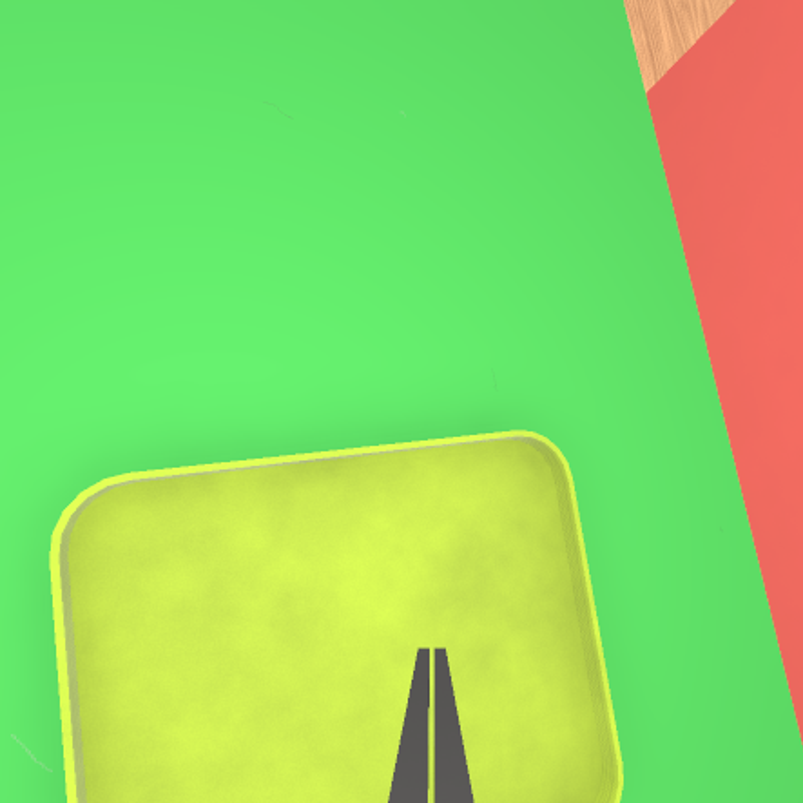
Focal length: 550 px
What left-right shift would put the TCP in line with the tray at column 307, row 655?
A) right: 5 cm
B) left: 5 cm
B) left: 5 cm
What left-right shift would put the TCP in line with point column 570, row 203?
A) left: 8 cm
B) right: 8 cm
B) right: 8 cm
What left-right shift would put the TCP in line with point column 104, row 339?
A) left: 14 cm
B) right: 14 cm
A) left: 14 cm
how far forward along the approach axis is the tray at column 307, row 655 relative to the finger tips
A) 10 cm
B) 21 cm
A) 10 cm
